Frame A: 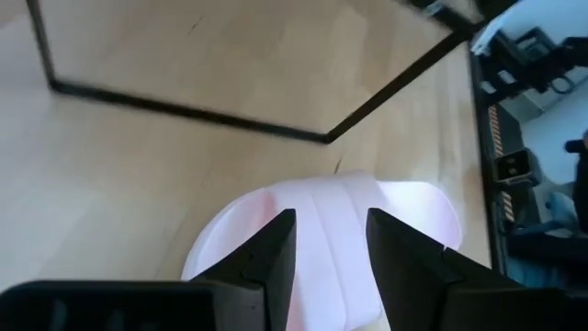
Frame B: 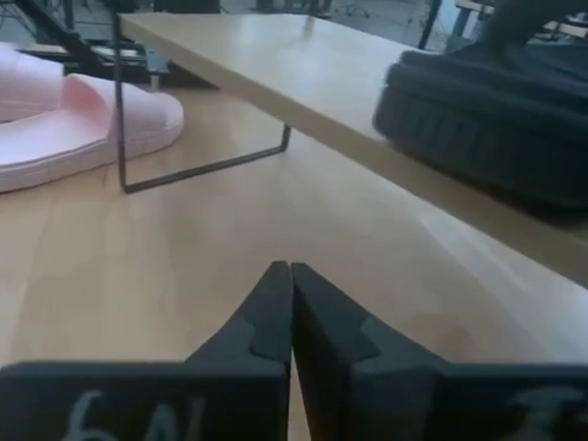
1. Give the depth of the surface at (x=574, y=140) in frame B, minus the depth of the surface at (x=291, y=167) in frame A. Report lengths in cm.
-14.5 cm
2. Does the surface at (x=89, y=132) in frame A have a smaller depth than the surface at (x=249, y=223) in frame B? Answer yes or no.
yes
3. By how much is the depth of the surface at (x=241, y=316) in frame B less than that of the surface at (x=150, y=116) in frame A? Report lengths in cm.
12.9 cm
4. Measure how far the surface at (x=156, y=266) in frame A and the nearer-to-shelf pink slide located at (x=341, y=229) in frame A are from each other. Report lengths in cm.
11.1 cm
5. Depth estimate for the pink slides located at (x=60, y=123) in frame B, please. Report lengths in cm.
36.7 cm
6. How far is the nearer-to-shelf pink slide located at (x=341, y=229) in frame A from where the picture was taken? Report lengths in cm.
18.3 cm
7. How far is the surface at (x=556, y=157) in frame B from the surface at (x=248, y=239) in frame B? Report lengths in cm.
24.5 cm
